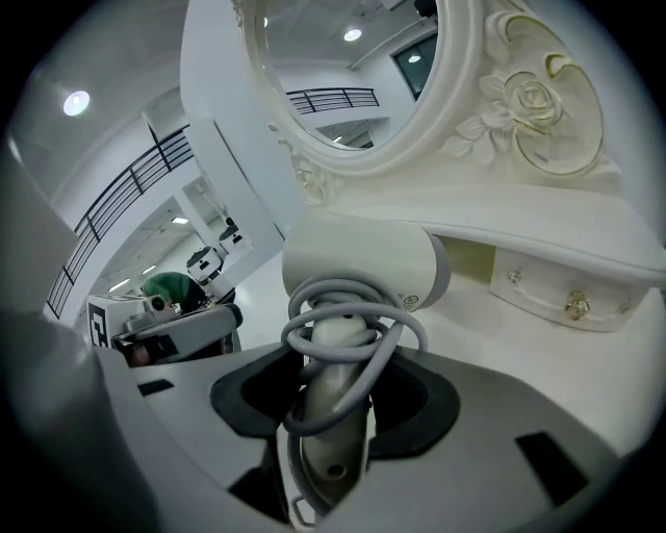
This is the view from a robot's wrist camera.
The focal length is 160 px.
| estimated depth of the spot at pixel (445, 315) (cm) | 15.4 |
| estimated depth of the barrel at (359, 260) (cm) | 9.6 |
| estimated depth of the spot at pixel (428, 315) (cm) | 16.6 |
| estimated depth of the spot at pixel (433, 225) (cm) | 14.2 |
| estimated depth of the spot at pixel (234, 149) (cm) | 89.9 |
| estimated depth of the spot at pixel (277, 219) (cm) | 117.3 |
